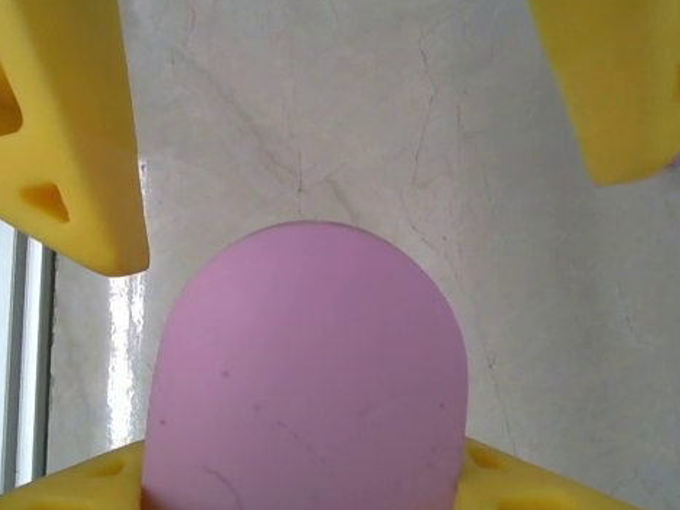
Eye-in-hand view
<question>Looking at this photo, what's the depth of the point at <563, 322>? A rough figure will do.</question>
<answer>about 0.33 meters</answer>
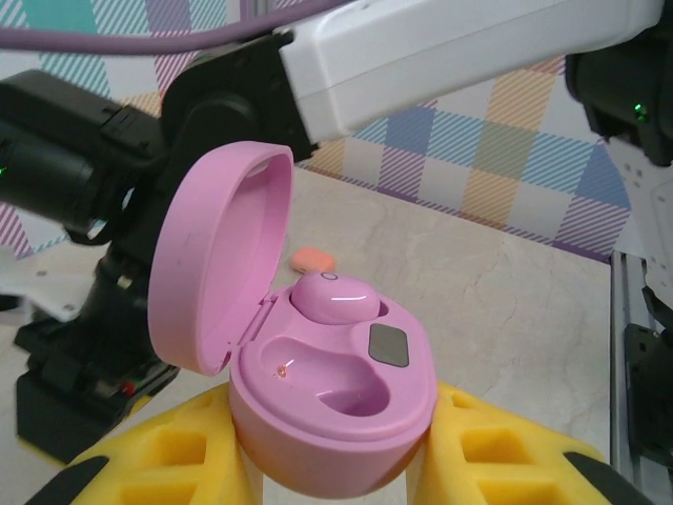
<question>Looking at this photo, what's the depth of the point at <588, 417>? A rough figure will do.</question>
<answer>about 0.41 meters</answer>
